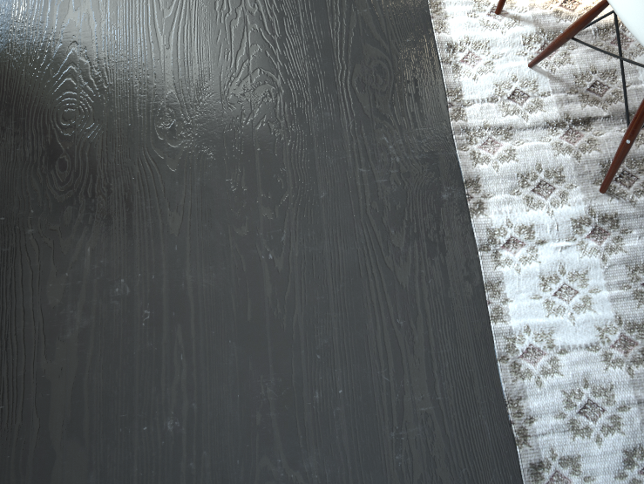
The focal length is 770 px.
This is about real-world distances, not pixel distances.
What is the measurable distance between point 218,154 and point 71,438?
0.75m

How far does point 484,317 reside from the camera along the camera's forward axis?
1752 mm

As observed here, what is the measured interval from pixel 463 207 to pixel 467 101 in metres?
0.30

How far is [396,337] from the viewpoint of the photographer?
1747 mm

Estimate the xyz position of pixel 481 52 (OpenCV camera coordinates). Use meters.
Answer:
(0.42, -0.50, 2.02)

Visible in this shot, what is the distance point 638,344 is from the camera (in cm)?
170

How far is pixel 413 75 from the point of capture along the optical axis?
2.01 meters

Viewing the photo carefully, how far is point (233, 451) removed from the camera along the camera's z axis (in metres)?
1.67

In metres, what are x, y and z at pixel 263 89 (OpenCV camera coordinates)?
(-0.15, -0.40, 2.02)

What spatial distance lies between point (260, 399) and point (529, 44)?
44.9 inches

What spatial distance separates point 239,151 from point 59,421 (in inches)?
30.1

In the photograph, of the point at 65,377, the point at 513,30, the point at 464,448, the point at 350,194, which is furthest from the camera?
the point at 513,30

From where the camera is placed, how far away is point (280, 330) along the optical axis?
5.81ft

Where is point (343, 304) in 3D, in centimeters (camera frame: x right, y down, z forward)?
(5, 14, 178)

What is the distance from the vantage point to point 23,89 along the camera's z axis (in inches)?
81.5

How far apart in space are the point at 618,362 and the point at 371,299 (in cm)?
55

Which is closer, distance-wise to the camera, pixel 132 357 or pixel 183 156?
pixel 132 357

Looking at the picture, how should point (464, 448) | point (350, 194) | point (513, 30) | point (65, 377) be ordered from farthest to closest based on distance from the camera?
1. point (513, 30)
2. point (350, 194)
3. point (65, 377)
4. point (464, 448)

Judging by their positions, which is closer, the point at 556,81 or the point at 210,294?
the point at 210,294

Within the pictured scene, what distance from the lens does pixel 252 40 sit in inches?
82.1

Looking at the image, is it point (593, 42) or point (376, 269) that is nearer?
point (376, 269)

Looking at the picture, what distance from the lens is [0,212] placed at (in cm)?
193

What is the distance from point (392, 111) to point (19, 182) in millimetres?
968
